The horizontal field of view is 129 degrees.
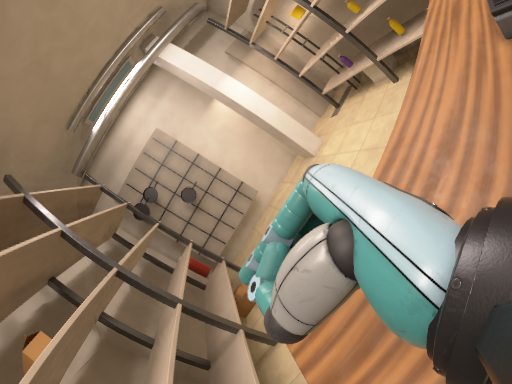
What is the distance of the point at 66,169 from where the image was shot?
247.0 centimetres

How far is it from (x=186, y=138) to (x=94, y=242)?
214.1 cm

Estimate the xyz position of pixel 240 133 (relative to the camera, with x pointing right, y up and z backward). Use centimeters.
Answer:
(-25.5, 96.1, -365.1)

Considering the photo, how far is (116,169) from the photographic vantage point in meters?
3.246

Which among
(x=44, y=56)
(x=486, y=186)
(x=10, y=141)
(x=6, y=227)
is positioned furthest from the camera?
(x=10, y=141)

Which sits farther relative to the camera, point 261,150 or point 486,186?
point 261,150

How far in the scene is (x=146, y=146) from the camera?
315.4 centimetres

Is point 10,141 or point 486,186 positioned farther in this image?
point 10,141

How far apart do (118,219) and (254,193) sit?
2.047 meters

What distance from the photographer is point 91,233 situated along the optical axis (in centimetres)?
177.3

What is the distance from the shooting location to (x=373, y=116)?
7.169 ft

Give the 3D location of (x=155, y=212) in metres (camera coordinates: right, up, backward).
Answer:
(-1.543, -0.315, -3.255)

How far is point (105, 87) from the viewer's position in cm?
234.4

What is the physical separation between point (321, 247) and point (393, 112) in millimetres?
2354

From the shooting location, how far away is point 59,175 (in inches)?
92.46

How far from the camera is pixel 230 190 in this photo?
11.430 ft

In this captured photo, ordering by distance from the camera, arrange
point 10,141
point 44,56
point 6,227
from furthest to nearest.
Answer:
point 10,141 > point 44,56 > point 6,227

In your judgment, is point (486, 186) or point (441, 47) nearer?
point (486, 186)

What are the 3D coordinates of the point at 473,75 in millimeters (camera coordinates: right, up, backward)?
(469, 251, -282)

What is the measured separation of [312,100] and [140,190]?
3.211 m

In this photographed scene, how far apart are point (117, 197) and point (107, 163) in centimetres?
106.3

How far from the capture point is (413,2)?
1395 mm

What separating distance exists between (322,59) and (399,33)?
1365 millimetres
